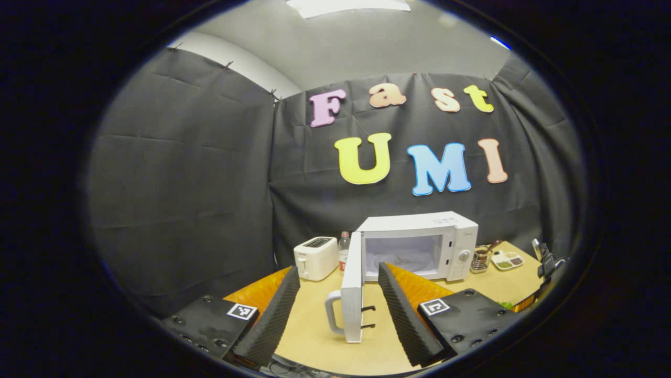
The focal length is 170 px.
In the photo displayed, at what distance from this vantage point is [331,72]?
2.029 m

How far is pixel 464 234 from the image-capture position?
1.353 ft

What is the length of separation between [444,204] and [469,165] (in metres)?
0.321

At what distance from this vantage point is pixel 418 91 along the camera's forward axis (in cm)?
87.8

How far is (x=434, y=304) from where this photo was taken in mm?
61

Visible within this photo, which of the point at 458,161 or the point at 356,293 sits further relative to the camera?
the point at 458,161

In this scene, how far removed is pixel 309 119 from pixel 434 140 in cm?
88.8

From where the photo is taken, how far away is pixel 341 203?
0.971 m

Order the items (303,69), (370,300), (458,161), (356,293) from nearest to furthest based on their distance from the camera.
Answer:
(356,293) → (370,300) → (458,161) → (303,69)

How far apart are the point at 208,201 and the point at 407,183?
42.47 inches

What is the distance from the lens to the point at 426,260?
0.600 metres

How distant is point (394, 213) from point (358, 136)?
57.0 cm

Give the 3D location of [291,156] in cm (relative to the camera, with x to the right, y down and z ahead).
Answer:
(-30.4, -27.8, 110.5)

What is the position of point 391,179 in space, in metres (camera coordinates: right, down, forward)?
(0.315, -0.080, 0.903)

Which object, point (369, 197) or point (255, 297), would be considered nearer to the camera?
point (255, 297)

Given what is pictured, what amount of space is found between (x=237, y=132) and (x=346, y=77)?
2244 millimetres

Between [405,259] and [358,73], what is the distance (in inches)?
110.57

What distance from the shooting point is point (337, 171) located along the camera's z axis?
994 millimetres

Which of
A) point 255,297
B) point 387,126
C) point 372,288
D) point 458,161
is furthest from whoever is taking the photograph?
point 387,126

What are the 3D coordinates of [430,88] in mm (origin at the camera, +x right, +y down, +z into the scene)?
(689, -860, 851)

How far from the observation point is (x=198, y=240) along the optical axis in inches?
22.81

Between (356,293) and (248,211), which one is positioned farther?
(248,211)

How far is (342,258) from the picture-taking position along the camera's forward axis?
26.79 inches
